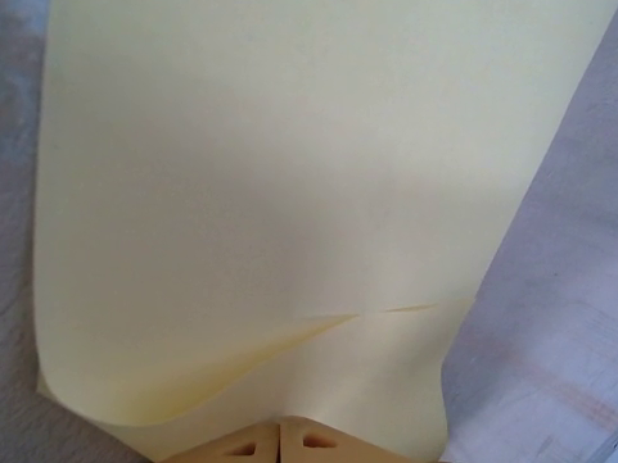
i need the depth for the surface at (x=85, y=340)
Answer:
56 millimetres
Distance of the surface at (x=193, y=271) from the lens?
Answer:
63 millimetres
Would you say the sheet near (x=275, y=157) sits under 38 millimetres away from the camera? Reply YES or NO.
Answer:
NO
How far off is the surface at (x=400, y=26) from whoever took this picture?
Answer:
71 millimetres
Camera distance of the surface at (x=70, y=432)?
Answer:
59 millimetres
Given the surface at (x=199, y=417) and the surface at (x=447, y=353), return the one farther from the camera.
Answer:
the surface at (x=447, y=353)
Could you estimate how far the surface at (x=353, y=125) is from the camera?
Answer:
73 millimetres
